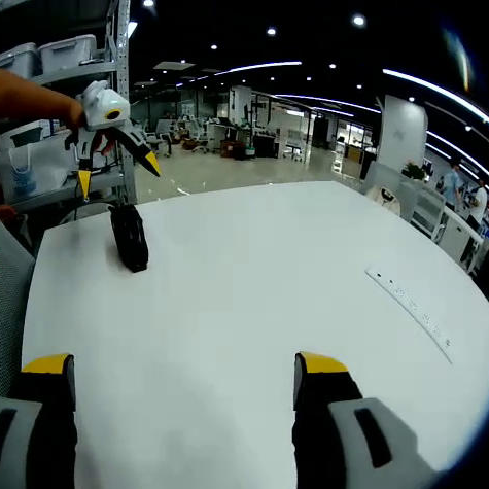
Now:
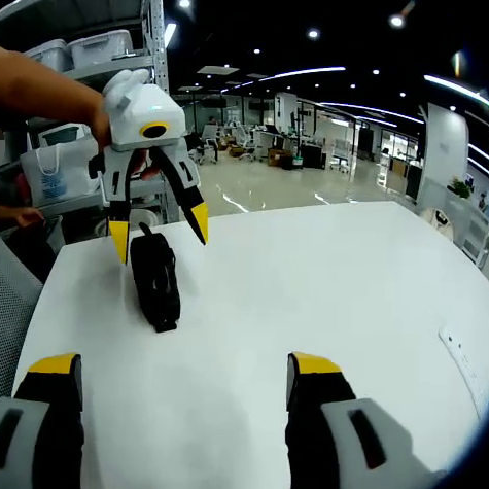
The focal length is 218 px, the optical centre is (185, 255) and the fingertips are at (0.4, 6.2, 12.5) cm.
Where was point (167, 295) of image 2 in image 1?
[139, 244]
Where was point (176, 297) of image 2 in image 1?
[145, 246]
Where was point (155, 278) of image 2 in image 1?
[131, 230]
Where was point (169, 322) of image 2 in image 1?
[141, 265]
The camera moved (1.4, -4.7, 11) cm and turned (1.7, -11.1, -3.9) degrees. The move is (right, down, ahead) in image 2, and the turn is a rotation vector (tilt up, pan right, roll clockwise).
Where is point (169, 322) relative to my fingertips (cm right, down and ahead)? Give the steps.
Same point in image 1: (141, 265)
Lens distortion: small
With the camera's turn undone = (141, 265) rotated by (-1.7, 11.1, 3.9) degrees = (183, 270)
Parallax in y = 270 - 322 = -52 px
Pixels from centre = 270 - 255 = 15 px
Depth = (focal length * move down - pixels from centre * move ahead) / parallax = (218 * (-4.7) - 15 * 11) / (-52) = (-1024.6 - 165) / (-52) = -1189.6 / (-52) = 22.9 cm
Right of the camera ~ -1.8 cm
Down from the camera ~ 7.4 cm
Offset = (right, down, depth) - fingertips = (-1.8, 7.4, 22.9) - (0.4, 6.2, 12.5) = (-2.2, 1.2, 10.4) cm
If I closed now, would that point be between the fingertips? no
